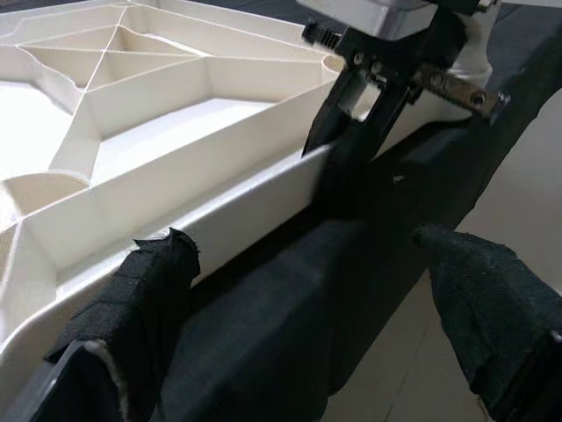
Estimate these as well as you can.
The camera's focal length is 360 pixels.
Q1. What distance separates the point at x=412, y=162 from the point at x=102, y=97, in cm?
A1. 21.2 cm

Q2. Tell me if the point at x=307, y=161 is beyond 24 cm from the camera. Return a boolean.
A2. False

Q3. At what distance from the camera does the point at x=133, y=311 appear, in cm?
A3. 6.6 cm

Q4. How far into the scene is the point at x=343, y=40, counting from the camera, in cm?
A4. 16.9 cm

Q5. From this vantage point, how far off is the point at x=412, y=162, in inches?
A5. 9.2 in

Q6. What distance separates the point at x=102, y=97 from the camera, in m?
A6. 0.237 m

